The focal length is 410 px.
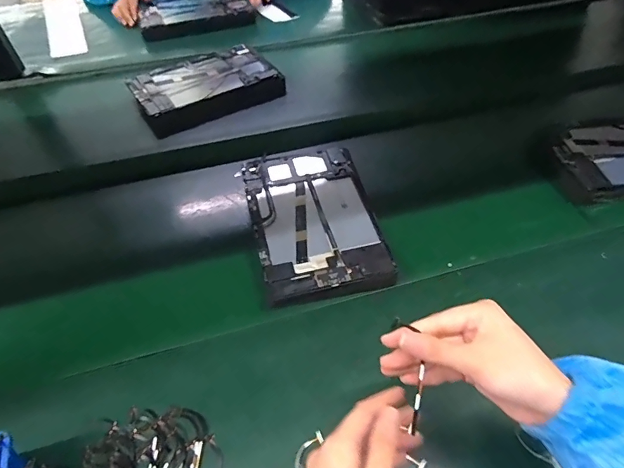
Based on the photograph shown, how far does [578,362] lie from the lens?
294 millimetres

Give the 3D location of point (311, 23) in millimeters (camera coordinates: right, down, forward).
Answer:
(1, -576, 1175)

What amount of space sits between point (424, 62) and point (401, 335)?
80.0cm

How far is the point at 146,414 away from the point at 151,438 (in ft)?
0.084

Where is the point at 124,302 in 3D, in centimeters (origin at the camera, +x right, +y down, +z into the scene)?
(-20.1, 7.5, 45.0)

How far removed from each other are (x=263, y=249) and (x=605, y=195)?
464 millimetres

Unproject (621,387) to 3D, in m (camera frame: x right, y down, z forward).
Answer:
(0.202, 0.100, 0.257)

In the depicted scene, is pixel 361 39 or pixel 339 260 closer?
pixel 339 260

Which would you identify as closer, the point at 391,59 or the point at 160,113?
the point at 160,113

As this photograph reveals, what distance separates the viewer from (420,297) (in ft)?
1.614

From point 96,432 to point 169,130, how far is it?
50.1 cm

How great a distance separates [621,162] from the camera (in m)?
0.579

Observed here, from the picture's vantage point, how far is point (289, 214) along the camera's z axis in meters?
0.548

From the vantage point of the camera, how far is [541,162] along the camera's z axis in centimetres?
65.2

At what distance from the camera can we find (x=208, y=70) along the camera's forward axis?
2.608 ft

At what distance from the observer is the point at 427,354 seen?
11.34 inches

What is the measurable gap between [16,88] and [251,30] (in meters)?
0.478

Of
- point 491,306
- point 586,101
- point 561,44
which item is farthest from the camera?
point 586,101

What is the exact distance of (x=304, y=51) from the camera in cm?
95.6

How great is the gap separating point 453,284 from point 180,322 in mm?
319

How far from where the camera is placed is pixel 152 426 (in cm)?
38.9

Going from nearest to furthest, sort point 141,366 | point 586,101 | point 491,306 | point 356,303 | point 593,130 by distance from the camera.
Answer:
point 491,306, point 141,366, point 356,303, point 593,130, point 586,101
